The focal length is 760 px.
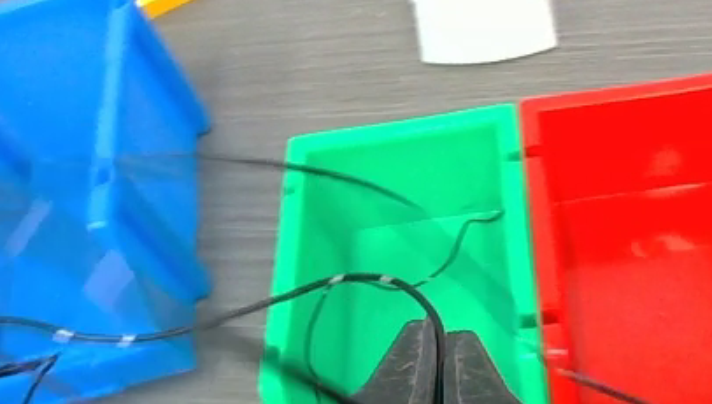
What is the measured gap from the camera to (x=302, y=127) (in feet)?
1.73

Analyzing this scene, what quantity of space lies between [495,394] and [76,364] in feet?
1.11

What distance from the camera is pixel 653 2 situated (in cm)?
50.1

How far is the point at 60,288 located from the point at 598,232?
1.092 feet

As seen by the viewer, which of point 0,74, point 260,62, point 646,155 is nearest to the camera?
point 646,155

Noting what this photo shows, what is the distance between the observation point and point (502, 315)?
1.293ft

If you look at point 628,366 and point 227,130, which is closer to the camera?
point 628,366

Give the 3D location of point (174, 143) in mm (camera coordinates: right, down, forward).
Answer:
(-112, -36, 503)

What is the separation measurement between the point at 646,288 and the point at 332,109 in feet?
0.81

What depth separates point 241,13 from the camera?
2.046 feet

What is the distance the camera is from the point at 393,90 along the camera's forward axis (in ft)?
1.72

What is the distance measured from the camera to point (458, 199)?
0.43 meters

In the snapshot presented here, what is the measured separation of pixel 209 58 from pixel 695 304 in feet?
1.31

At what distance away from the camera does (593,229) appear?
16.01 inches

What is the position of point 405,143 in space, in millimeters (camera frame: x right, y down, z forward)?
(27, -30, 393)

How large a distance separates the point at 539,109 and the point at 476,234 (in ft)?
0.29

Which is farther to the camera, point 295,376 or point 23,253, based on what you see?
point 23,253

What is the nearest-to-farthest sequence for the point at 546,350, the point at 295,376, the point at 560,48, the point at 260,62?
the point at 546,350
the point at 295,376
the point at 560,48
the point at 260,62

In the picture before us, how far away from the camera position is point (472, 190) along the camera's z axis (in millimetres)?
419

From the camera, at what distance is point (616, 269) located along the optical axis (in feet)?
1.28

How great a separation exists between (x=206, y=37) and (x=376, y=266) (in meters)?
0.27

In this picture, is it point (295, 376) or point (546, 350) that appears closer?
point (546, 350)

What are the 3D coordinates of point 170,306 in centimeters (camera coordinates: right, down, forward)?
(-9.6, 5.6, 41.6)
